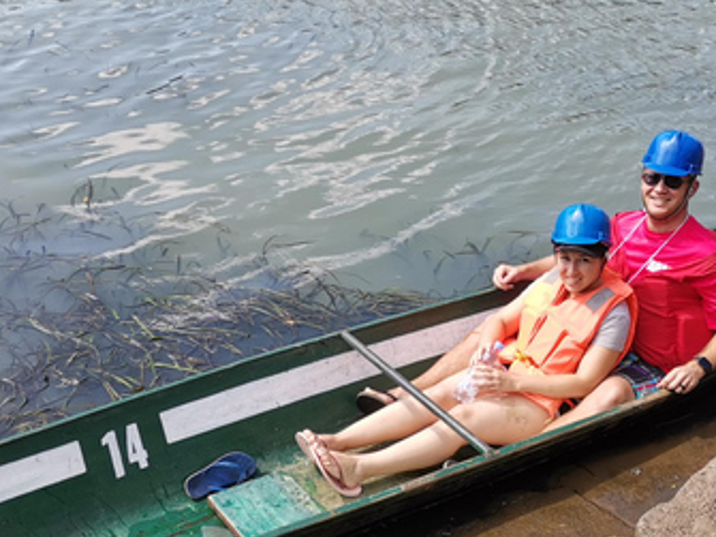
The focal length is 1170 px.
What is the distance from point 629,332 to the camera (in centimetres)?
654

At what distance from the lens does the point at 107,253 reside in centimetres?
927

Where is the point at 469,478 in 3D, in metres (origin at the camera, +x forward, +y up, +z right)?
(6.31, -1.12, 0.59)

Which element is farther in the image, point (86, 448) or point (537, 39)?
point (537, 39)

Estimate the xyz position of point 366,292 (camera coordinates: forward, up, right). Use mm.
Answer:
(9093, -181, 63)

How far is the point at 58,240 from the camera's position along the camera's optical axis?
9377 mm

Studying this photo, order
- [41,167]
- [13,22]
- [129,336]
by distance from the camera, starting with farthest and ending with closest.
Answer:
[13,22], [41,167], [129,336]

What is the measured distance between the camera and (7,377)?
26.2 feet

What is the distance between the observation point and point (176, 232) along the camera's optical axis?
9.58 m

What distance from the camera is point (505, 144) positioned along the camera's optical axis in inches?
435

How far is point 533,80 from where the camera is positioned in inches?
472

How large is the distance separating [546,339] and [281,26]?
22.3 feet

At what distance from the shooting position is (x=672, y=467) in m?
7.04

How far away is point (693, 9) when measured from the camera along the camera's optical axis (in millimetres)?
13487

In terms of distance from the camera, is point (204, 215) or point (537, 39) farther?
point (537, 39)

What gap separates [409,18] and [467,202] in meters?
3.28

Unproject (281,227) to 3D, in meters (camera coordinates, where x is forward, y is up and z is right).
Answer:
(9.73, 0.34, -0.64)

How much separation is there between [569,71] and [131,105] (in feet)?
14.8

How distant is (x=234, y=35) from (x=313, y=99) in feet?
4.92

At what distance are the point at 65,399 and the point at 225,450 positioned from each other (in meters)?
1.58

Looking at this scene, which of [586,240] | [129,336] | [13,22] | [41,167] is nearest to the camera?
[586,240]

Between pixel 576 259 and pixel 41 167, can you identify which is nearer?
pixel 576 259

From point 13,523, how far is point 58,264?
3327 millimetres
